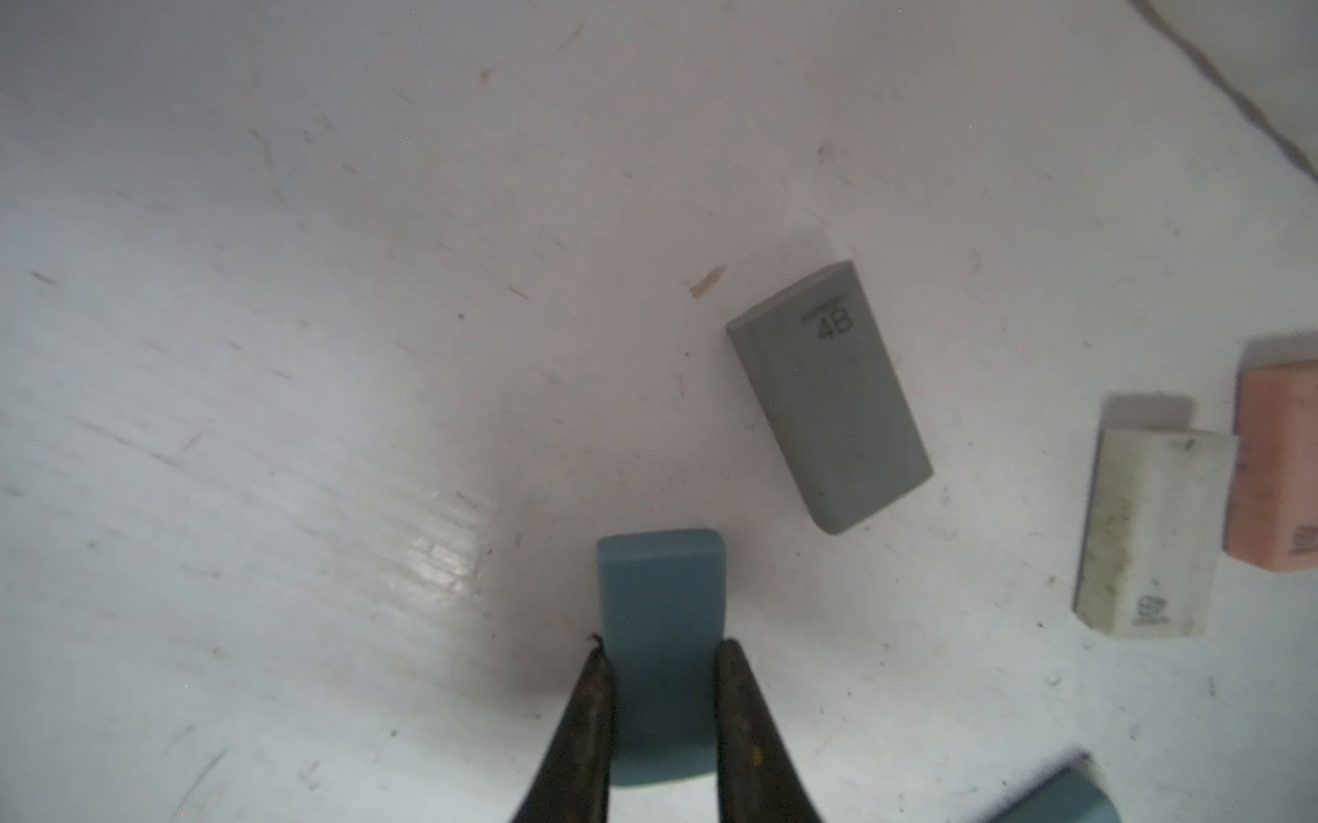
**Is the blue eraser at (661, 570) narrow enough to fit in the gripper, which opens to 1 cm?
a) Yes
b) No**
b

**In the image, is the white eraser at (1164, 472) down or up with respect to the dark eraser at (807, 341)?
a) up
b) down**
b

**Quick one: the dark eraser at (807, 341) narrower than 4 cm?
a) Yes
b) No**
a

